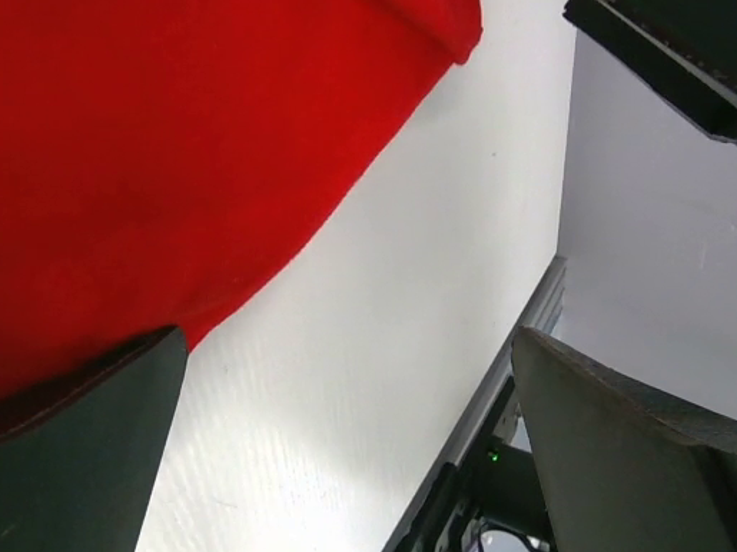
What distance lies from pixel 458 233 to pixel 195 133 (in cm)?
20.7

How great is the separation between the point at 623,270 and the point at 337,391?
20.50 inches

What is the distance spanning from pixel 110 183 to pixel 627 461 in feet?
0.361

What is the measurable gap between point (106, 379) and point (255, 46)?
3.56 inches

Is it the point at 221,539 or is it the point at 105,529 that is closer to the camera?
the point at 105,529

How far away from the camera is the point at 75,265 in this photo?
113mm

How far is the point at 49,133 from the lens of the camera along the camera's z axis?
103 mm

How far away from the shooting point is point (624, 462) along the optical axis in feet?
0.294

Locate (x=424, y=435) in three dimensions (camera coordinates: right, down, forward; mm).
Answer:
(33, 95, 336)

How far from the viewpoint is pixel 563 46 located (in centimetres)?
45.9

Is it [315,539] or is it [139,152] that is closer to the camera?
[139,152]

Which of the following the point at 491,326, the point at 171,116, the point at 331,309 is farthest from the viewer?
the point at 491,326

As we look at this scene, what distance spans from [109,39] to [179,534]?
0.135 meters

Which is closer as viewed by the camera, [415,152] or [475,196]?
[415,152]

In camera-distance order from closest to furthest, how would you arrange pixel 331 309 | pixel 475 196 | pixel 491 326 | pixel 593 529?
1. pixel 593 529
2. pixel 331 309
3. pixel 475 196
4. pixel 491 326

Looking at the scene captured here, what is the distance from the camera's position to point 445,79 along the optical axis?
0.263 m

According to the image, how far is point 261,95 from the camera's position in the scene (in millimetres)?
148

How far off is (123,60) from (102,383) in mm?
65

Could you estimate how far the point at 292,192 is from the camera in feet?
0.555

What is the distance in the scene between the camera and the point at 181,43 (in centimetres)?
12.3

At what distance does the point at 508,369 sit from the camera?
1.585ft

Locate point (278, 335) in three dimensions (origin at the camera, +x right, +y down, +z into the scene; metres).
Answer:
(-0.030, 0.020, 0.188)

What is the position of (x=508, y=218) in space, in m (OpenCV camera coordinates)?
(0.098, -0.041, 0.398)
